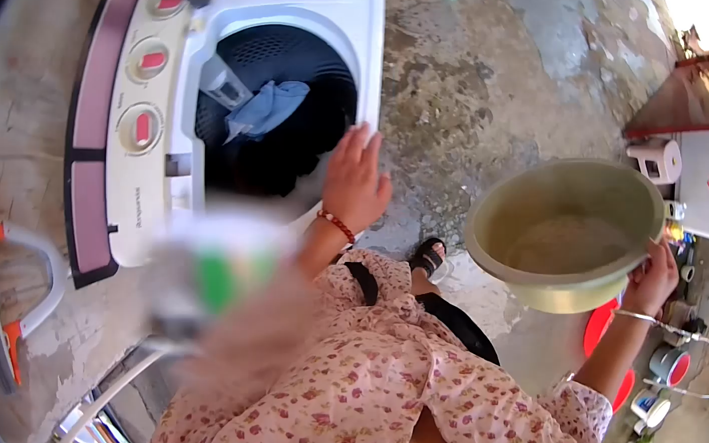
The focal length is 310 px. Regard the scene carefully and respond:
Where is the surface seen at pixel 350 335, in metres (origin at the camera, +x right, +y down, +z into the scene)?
(-0.006, 0.107, 0.278)

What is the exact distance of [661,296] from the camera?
0.759ft

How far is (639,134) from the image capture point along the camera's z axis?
1322 mm

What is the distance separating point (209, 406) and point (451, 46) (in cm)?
157.7

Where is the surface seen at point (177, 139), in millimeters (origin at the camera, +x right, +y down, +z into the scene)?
(-296, -132, 437)

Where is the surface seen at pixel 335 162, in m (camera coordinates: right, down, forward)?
(-0.028, -0.081, 0.420)

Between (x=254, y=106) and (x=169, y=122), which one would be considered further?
(x=254, y=106)

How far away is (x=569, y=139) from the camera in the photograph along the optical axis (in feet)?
4.48

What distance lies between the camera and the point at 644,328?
0.23 meters

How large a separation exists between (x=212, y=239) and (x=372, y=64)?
0.37 metres

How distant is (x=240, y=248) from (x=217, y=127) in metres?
0.53

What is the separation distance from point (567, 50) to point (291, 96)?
5.201 ft

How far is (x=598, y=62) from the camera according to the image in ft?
4.27

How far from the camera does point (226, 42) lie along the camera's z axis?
0.53m

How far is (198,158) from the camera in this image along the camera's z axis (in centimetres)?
47.5

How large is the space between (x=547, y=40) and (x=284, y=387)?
193.7 centimetres

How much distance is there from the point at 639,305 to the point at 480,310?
1.30 meters

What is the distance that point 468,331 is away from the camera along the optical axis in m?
0.48

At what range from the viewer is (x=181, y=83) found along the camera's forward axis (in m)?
0.43
